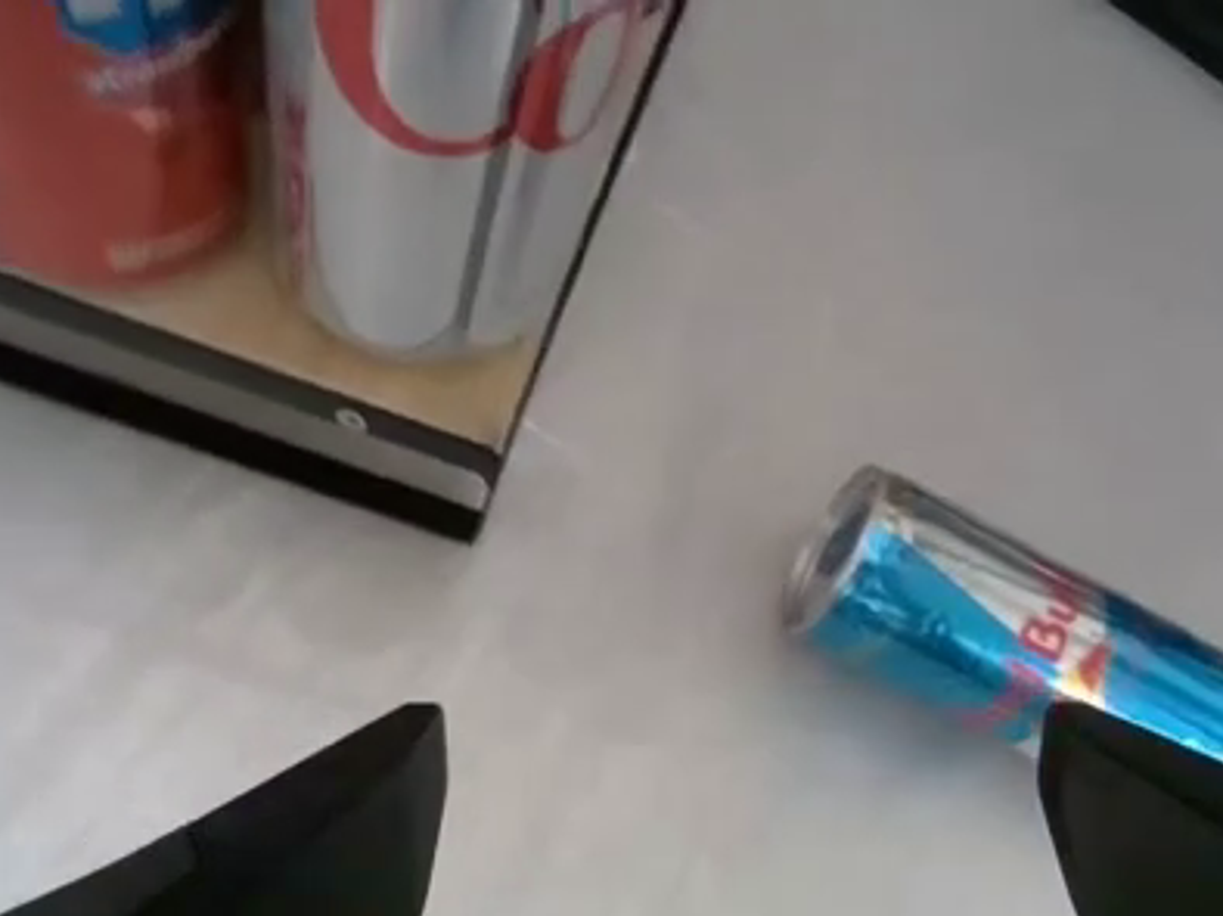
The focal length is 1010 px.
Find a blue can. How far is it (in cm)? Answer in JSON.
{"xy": [932, 603], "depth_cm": 25.1}
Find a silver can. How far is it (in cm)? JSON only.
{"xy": [451, 104], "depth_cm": 16.4}
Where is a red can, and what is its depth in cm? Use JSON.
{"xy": [63, 97], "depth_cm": 17.0}
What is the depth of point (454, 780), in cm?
24.5
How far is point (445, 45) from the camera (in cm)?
15.4
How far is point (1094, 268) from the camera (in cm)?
40.6
